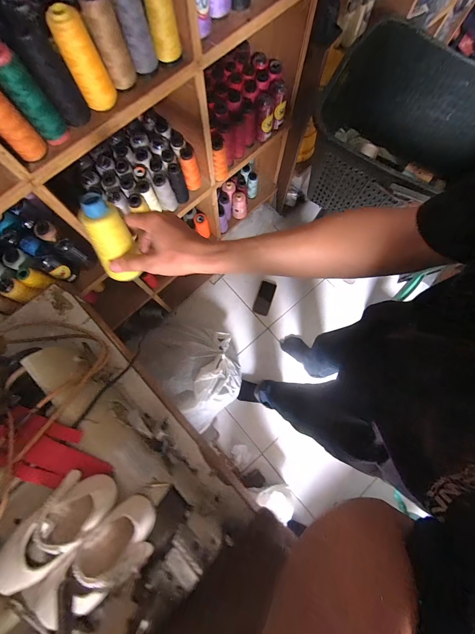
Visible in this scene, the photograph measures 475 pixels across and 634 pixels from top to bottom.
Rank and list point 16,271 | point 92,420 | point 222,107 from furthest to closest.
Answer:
point 222,107
point 16,271
point 92,420

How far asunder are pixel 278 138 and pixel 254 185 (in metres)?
0.225

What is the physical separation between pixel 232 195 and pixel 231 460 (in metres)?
1.076

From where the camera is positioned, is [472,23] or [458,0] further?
[472,23]

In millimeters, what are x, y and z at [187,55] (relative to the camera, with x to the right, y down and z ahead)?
(-81, -420, 419)

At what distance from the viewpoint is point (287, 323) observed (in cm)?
134.7

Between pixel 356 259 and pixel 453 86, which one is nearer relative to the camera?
pixel 356 259

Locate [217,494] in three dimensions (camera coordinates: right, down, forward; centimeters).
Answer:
(-4.2, 35.5, 55.7)

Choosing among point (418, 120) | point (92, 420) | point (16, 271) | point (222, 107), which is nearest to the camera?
point (92, 420)

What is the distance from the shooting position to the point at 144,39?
0.374 meters

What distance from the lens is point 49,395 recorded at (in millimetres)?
439

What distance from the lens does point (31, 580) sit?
0.368 meters

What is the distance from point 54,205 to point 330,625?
0.577m

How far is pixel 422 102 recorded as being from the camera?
785 mm

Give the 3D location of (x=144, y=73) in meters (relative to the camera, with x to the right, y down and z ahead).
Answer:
(-0.147, -0.385, 0.412)

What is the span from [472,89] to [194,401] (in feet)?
4.059

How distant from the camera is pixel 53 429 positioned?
0.427m

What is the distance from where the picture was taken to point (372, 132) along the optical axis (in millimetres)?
928

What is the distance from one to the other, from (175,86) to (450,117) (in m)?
0.843

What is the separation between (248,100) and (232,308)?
2.749 feet

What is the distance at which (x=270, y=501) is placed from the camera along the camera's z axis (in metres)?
0.983

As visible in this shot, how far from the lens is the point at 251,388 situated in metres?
1.258

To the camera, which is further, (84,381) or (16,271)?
(16,271)
